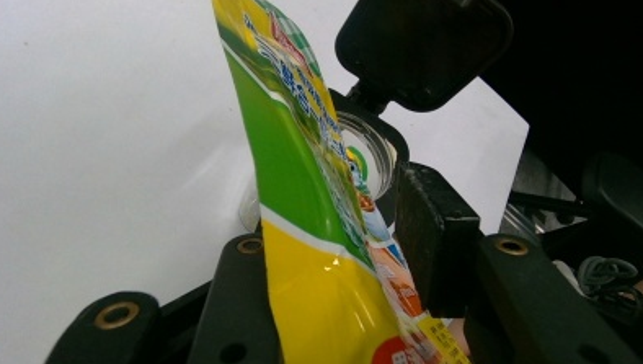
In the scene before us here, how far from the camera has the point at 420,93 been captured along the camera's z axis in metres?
0.206

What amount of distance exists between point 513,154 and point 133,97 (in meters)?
0.383

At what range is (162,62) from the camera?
26.0 centimetres

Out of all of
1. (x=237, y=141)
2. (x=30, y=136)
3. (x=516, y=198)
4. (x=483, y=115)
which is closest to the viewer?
(x=30, y=136)

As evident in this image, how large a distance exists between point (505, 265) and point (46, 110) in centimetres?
25.8

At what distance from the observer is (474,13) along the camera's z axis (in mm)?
164

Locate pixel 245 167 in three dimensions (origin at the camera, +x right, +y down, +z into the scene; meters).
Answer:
(-0.055, -0.011, 0.256)

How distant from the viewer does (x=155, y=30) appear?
0.269 m

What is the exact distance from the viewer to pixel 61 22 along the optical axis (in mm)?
240

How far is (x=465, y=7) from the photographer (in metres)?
0.164

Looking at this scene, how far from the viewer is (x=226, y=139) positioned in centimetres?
25.8

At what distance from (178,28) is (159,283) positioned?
19.5 centimetres

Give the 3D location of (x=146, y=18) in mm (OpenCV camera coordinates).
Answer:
(-134, -125, 269)

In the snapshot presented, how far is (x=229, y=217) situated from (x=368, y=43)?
0.139 meters

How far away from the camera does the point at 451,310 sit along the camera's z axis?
8.2 cm

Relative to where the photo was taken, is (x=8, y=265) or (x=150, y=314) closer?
(x=150, y=314)

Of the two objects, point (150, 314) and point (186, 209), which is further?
point (186, 209)

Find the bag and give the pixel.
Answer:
(304, 203)
